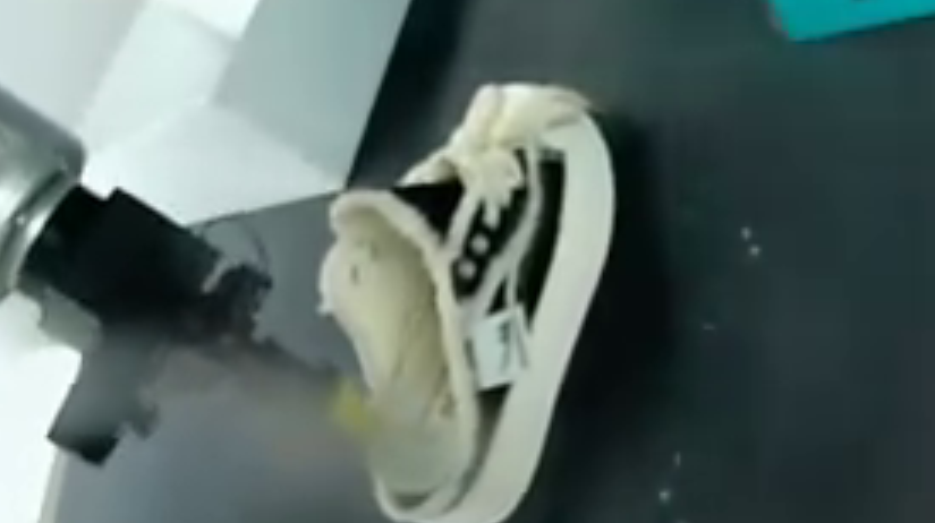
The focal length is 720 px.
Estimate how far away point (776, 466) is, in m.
0.28
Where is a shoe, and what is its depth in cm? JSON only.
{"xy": [457, 280], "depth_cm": 33.5}
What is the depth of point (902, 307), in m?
0.26
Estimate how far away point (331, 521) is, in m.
0.45
